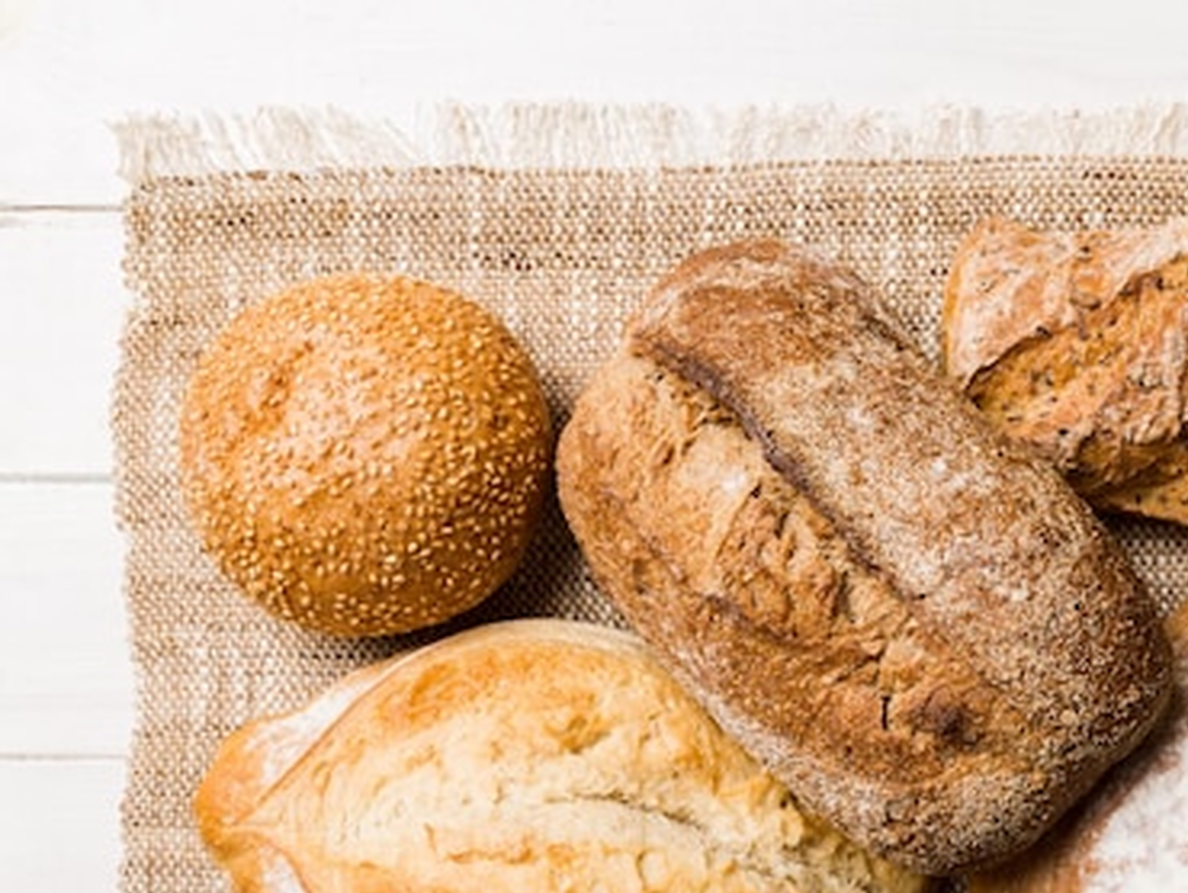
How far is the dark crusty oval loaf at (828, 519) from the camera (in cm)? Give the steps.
Endpoints: (621, 335), (1091, 793)
Real size: about 17.2 cm
Apparent size = sqrt((1091 - 621)^2 + (793 - 335)^2) = 656 px
Focal length: about 3880 px
Distance from the camera = focal length * real size / apparent size = 3880 * 17.2 / 656 = 101.7 cm
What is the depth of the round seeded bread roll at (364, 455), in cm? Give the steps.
Endpoints: (176, 446), (554, 446)
Real size: about 10.1 cm
Apparent size = 554 - 176 = 378 px
Distance from the camera = focal length * real size / apparent size = 3880 * 10.1 / 378 = 103.7 cm
